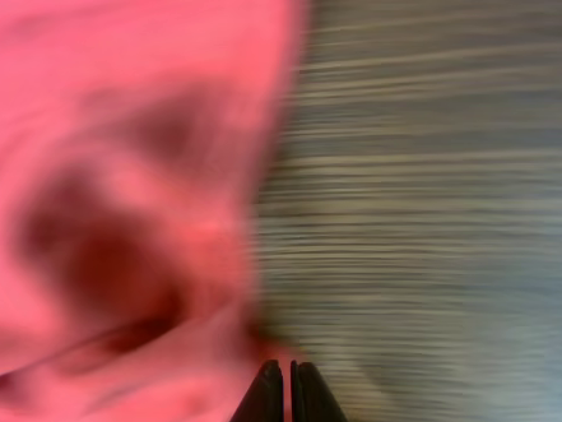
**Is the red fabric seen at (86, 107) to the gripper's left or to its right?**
Left

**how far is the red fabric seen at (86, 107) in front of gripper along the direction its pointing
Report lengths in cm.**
5.4 centimetres

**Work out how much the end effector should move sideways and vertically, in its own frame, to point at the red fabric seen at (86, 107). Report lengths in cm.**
6.3 centimetres left, then 5.3 centimetres up

